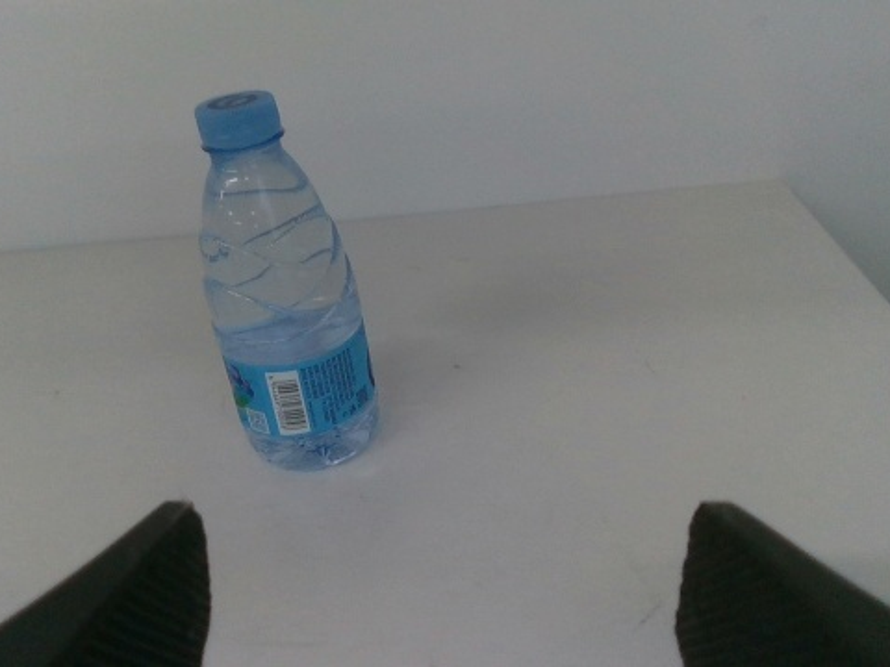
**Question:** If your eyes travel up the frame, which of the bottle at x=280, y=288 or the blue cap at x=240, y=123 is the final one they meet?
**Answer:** the blue cap

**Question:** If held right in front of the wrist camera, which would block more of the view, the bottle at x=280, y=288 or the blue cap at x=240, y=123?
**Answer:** the bottle

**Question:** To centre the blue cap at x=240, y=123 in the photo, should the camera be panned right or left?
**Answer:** left

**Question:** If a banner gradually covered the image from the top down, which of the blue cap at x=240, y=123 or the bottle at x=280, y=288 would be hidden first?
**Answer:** the blue cap

